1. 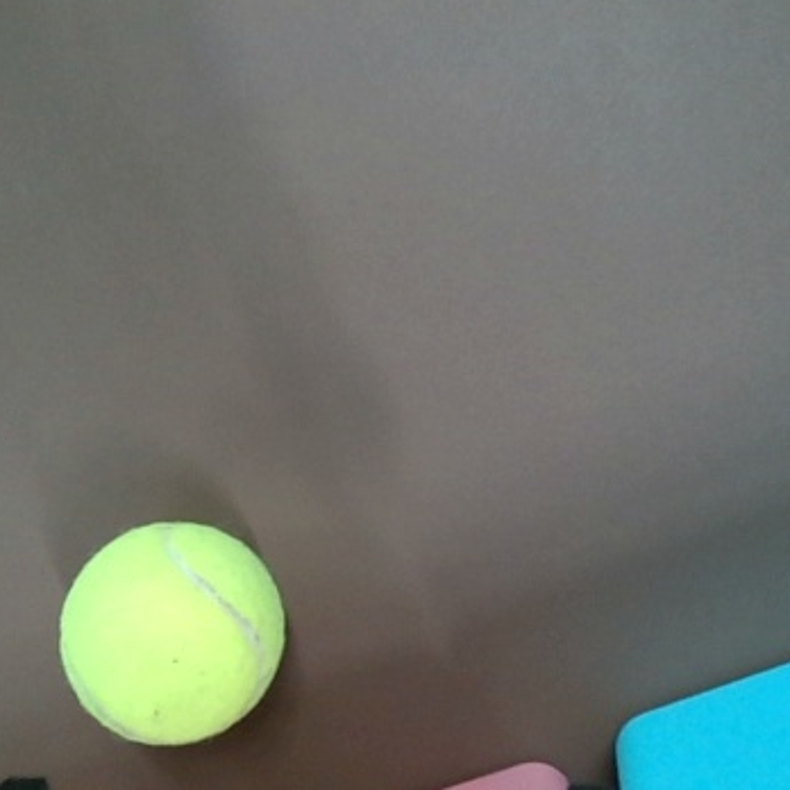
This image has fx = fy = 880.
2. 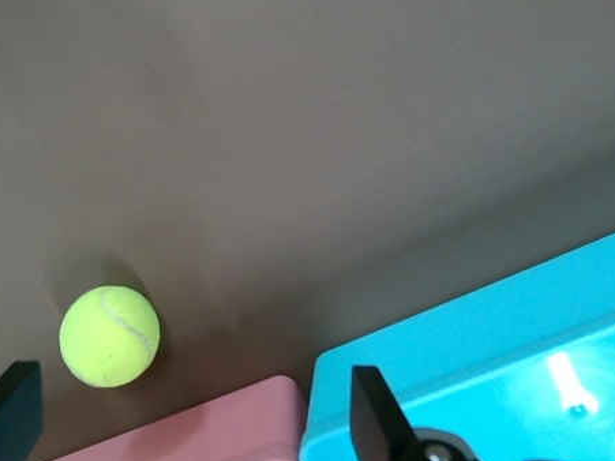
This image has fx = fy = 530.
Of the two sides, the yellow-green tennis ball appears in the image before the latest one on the left.
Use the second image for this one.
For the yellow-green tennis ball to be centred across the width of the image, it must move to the right.
